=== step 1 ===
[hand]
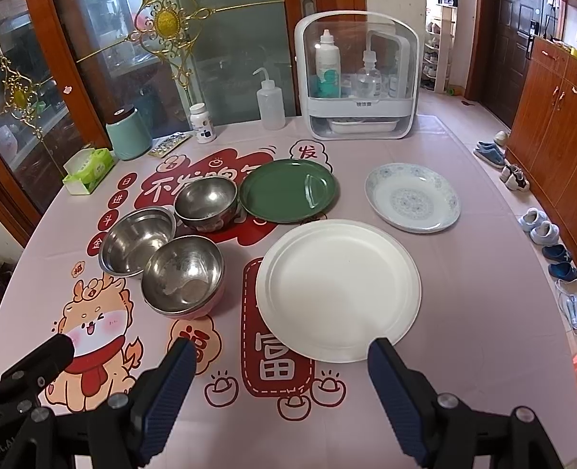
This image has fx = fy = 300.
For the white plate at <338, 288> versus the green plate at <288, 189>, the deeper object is the green plate.
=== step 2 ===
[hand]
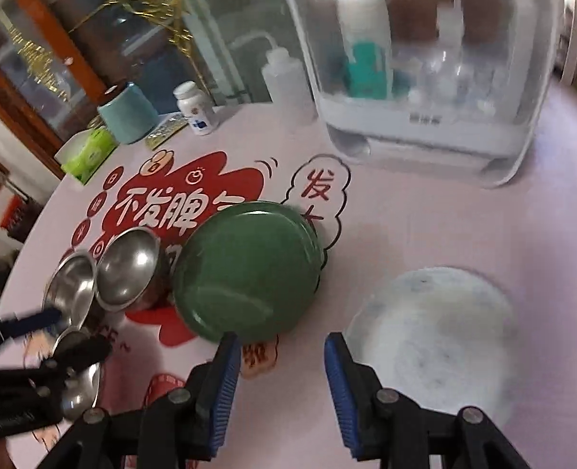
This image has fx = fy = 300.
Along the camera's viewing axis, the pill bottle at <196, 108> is 465 millimeters out.
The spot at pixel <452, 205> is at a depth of 312 millimeters.
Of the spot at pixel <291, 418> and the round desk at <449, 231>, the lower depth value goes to the spot at pixel <291, 418>.
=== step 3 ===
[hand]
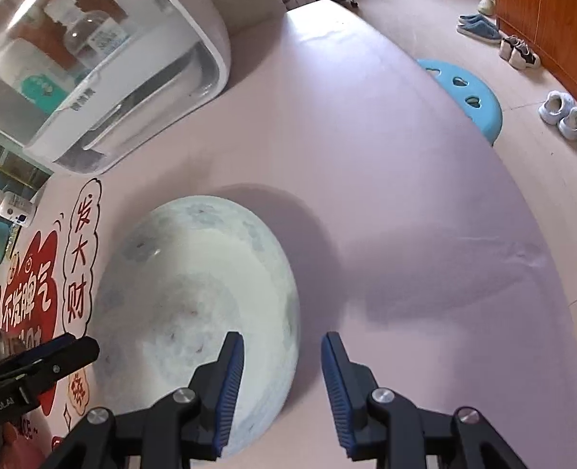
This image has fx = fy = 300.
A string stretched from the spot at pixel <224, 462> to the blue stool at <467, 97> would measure 713 millimeters.
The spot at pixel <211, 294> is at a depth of 186 millimeters.
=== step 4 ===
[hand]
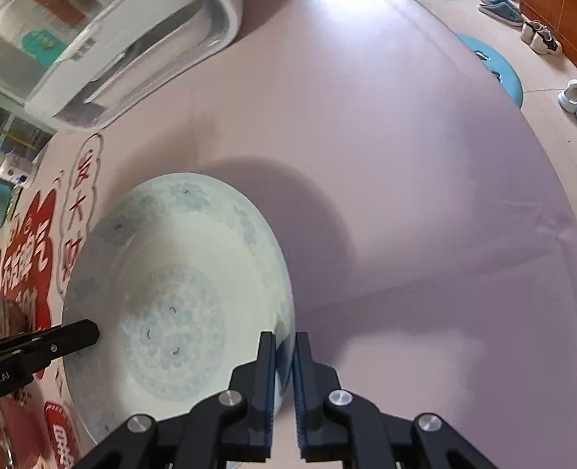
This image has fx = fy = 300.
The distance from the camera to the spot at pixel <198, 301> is 152 millimeters.
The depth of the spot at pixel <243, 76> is 223 millimeters.
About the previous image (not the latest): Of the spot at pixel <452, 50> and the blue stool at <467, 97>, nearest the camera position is the blue stool at <467, 97>.
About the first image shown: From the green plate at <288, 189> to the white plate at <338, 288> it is 224 millimeters.
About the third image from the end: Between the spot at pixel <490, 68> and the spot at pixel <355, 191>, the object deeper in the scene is the spot at pixel <355, 191>.
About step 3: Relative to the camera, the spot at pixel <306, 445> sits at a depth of 135 millimeters.
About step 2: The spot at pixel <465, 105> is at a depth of 236 millimeters.
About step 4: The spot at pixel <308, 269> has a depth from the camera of 153 millimeters.
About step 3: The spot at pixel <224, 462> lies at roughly 145 millimeters from the camera.
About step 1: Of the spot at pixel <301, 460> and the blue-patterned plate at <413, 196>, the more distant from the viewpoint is the blue-patterned plate at <413, 196>.
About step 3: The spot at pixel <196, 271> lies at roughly 197 millimeters from the camera.
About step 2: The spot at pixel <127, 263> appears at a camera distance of 342 millimeters.
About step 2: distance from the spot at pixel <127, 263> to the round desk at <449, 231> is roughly 398 millimeters
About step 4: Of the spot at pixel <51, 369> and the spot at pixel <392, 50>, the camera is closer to the spot at pixel <392, 50>.
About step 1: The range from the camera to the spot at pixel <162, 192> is 594 millimeters.
